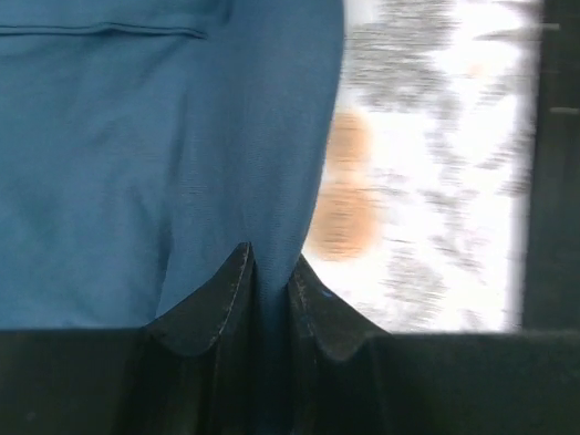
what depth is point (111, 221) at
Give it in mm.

around 187 mm

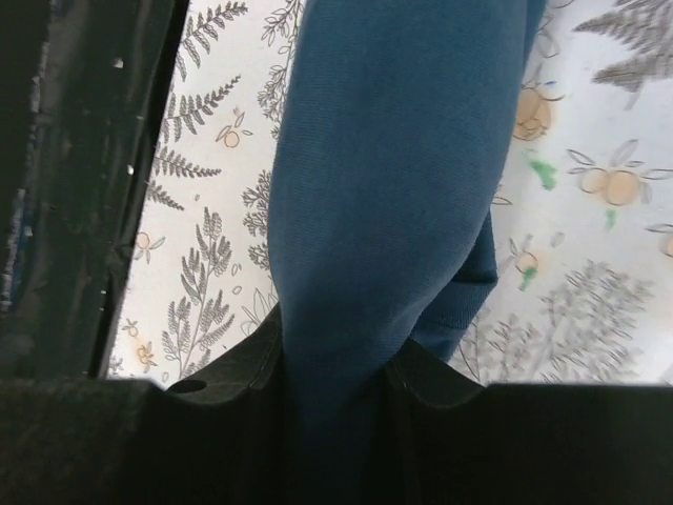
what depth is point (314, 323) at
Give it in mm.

around 99 mm

